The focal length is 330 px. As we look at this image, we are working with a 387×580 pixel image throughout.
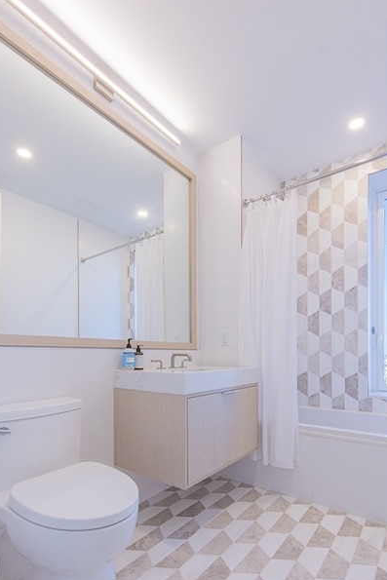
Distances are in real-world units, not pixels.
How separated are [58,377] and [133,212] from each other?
1.07m

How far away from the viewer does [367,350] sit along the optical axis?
7.89 ft

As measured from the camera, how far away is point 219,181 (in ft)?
8.45

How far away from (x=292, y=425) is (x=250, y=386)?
1.19 ft

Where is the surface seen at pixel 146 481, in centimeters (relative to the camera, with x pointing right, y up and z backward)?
(-29, -119, -186)

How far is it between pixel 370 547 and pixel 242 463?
3.14ft

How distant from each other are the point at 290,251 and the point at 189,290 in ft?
2.47

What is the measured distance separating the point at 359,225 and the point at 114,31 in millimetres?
1938

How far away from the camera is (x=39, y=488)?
3.45 ft

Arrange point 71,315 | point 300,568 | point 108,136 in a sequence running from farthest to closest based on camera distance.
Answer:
point 108,136, point 71,315, point 300,568

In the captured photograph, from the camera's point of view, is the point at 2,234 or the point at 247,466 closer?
the point at 2,234

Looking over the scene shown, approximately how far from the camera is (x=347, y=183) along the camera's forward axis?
2.74 m

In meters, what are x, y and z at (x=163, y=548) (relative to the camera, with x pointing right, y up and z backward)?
(-0.15, -1.23, -1.36)

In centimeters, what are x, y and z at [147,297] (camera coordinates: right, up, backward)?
(-28, -8, -211)

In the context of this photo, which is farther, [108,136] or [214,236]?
[214,236]

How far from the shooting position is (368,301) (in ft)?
8.09

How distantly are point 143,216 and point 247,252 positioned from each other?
71 cm

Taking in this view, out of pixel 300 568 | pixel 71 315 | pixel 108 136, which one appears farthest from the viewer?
pixel 108 136

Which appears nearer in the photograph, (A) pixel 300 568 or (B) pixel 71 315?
(A) pixel 300 568

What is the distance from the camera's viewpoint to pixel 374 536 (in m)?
1.36

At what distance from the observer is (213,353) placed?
238 centimetres

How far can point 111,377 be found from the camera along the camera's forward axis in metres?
1.82

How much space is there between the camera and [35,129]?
1.73 meters
